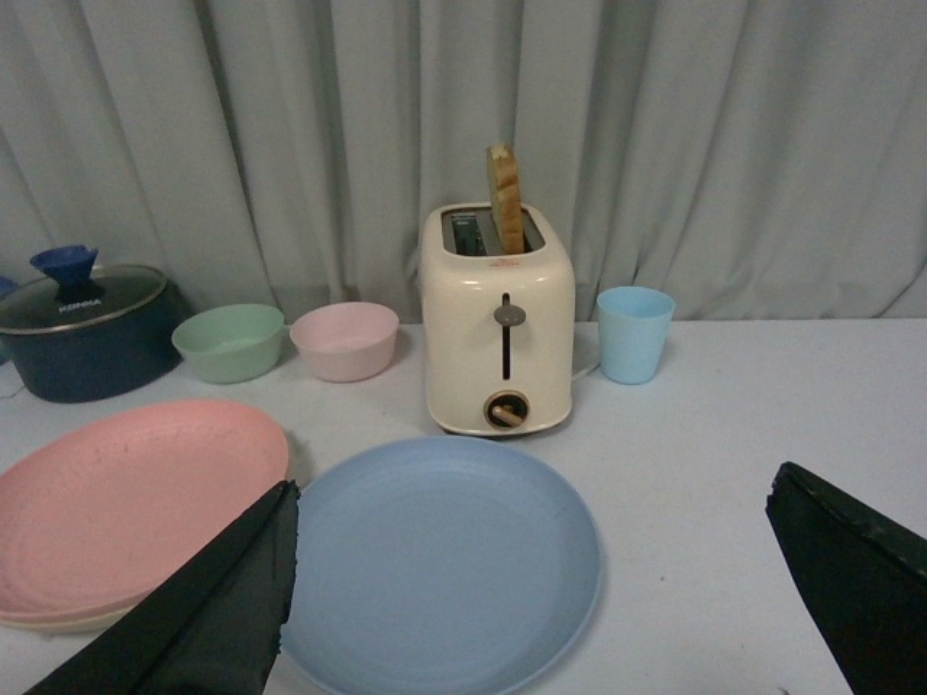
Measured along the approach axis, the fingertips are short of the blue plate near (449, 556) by 203 millimeters.
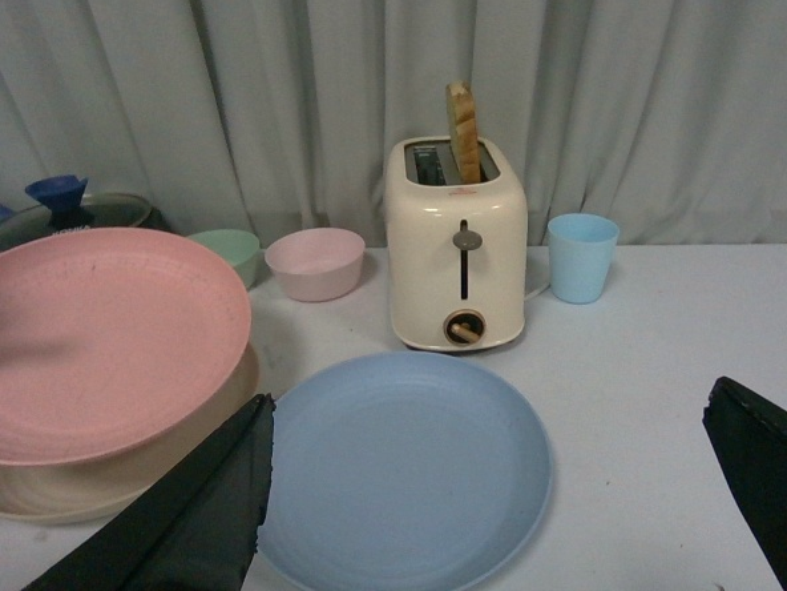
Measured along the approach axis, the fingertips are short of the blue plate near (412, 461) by 205 millimeters.
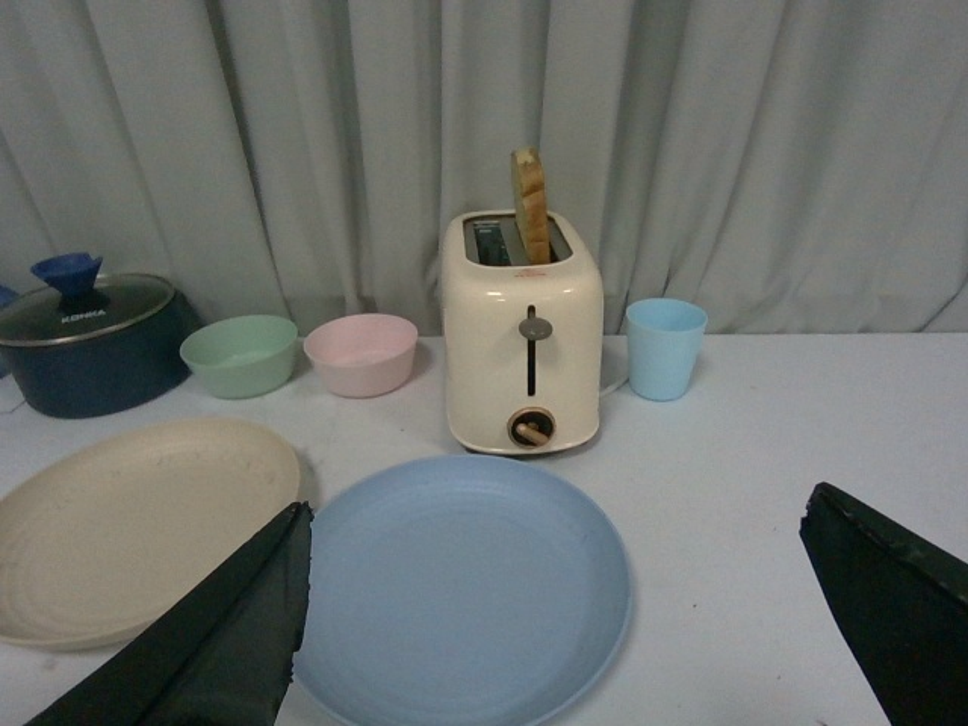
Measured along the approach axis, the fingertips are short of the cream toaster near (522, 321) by 332 millimeters.
